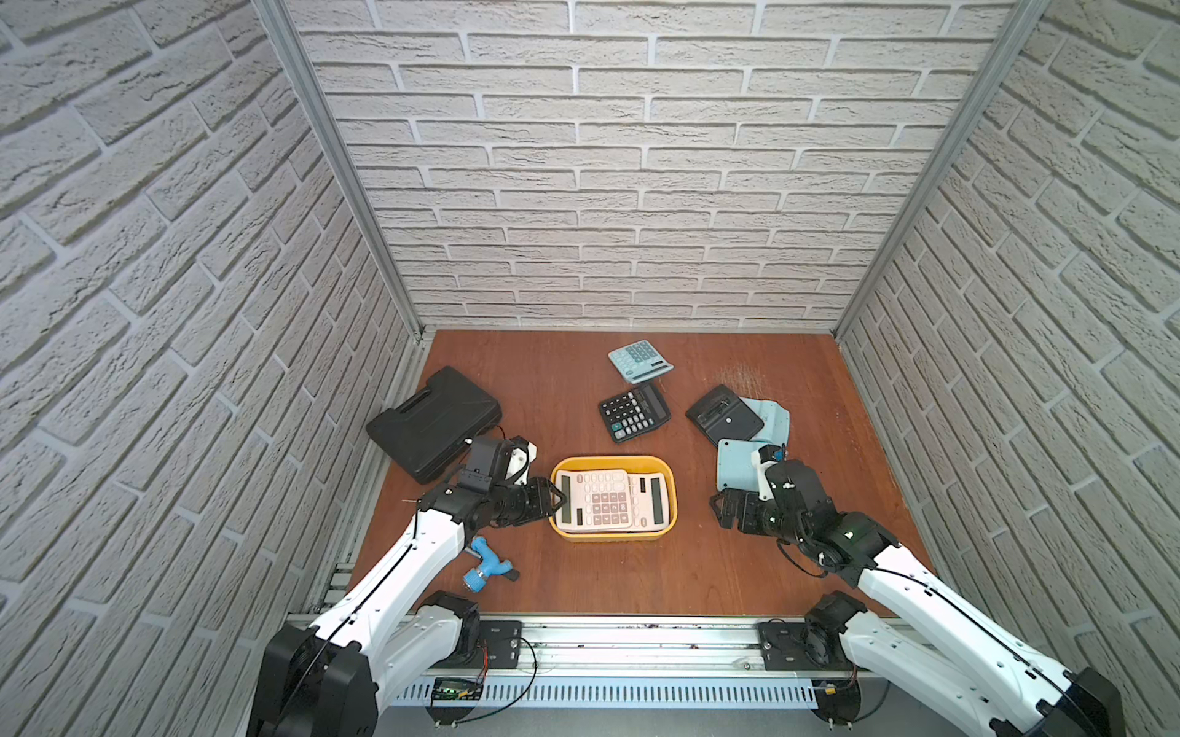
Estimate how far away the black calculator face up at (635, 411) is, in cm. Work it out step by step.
Edge pixels: (607, 425), (663, 397)
True size ≈ 14.6 cm
Size in pixels = √((663 - 607)² + (425 - 397)²) = 63 px
Focal length ≈ 450 px
Distance = focal length · true size / size in pixels = 450 · 14.6 / 63 = 104.3 cm
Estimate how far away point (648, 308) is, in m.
1.220
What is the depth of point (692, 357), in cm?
118.0
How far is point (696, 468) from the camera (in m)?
0.971
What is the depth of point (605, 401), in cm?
107.4
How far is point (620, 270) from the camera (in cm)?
112.4
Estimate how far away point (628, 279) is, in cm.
114.7
